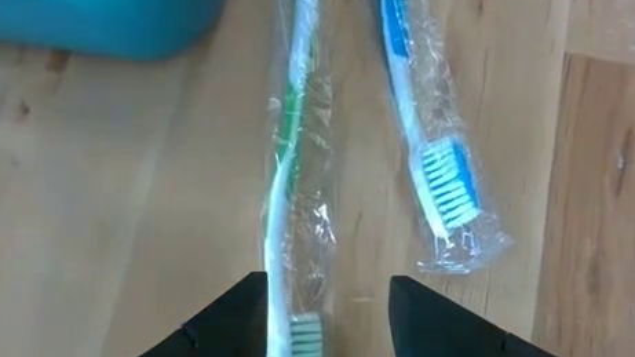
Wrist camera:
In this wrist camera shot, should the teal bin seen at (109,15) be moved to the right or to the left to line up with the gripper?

Right

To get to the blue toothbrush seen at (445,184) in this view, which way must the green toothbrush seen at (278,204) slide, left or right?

Right

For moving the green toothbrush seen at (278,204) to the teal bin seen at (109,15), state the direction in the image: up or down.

Up

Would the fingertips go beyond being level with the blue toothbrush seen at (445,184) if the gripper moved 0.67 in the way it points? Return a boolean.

False

